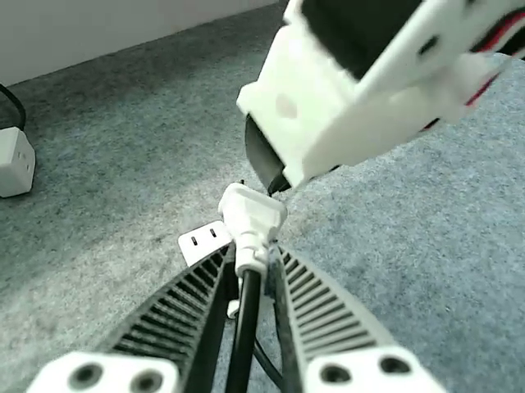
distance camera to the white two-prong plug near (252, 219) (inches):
5
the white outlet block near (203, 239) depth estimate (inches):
9
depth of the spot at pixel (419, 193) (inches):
11
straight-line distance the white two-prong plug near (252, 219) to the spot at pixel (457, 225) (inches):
8
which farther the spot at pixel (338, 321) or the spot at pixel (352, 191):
spot at pixel (352, 191)
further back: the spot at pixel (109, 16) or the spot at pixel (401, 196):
spot at pixel (109, 16)
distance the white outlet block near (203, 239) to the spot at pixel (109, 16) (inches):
13
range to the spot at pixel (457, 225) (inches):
10
